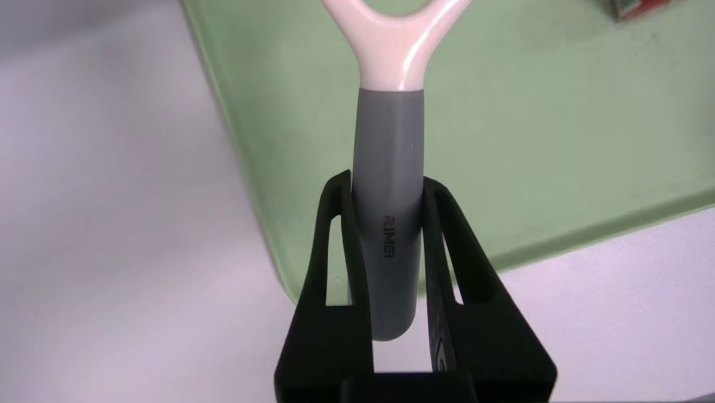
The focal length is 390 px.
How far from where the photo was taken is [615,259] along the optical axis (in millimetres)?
258

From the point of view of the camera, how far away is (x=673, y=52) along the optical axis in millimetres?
240

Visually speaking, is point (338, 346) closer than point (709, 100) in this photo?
Yes

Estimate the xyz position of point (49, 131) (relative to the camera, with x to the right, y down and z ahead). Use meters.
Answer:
(-0.198, -0.045, 0.244)

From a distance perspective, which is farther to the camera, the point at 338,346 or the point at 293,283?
the point at 293,283

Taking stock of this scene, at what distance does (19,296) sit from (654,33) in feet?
1.467

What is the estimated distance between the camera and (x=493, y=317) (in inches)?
2.78

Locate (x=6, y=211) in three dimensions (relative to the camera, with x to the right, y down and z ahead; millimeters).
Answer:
(-231, 7, 250)

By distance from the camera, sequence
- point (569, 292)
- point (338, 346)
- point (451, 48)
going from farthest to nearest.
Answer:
1. point (569, 292)
2. point (451, 48)
3. point (338, 346)

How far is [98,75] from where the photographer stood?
0.788ft

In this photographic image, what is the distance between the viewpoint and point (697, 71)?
0.241 meters

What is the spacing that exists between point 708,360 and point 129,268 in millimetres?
404

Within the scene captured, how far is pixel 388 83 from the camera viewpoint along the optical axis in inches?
3.88

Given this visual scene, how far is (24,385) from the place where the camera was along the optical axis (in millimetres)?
265

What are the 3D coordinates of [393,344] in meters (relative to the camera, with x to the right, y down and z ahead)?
(0.025, 0.097, 0.263)

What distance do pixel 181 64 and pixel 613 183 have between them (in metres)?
0.288

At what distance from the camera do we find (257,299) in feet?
0.851

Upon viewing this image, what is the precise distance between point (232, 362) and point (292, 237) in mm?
99

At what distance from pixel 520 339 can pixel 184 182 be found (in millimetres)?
233

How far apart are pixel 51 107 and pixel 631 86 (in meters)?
0.369

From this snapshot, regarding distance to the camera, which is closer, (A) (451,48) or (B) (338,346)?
(B) (338,346)

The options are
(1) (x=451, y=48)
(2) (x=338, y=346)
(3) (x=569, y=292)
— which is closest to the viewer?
(2) (x=338, y=346)

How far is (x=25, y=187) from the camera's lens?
24.8 cm
